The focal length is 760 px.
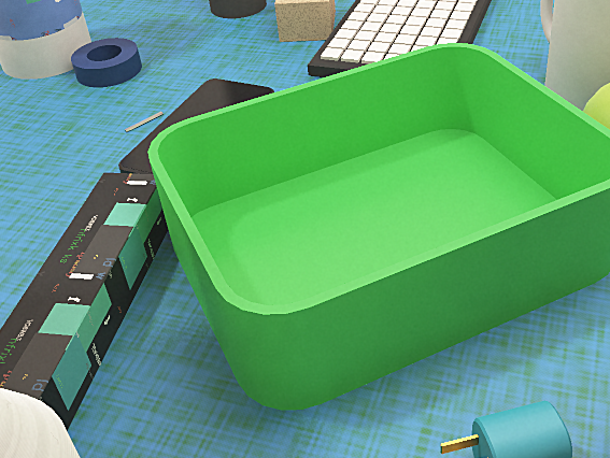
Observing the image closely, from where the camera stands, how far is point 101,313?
0.44 m

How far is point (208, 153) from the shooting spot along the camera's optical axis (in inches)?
20.26

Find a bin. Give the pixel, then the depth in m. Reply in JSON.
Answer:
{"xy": [381, 203], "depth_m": 0.526}

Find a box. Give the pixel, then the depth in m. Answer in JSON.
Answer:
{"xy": [79, 297], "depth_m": 0.432}

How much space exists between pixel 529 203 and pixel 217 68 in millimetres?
331

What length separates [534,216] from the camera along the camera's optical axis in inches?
15.49

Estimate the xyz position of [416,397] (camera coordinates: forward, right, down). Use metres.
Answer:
(0.404, 0.059, 0.089)

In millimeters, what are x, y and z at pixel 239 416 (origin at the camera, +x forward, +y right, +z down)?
(407, -34, 99)

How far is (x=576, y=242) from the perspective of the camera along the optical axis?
16.58 inches

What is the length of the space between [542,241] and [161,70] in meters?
0.43

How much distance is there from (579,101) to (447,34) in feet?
0.52

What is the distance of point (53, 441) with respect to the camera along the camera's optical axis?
0.23m

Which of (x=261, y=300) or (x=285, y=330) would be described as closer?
(x=285, y=330)

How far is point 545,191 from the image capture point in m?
0.52

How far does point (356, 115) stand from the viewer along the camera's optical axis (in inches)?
21.59

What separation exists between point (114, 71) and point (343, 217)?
29.5cm

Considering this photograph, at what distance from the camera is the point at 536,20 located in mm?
721
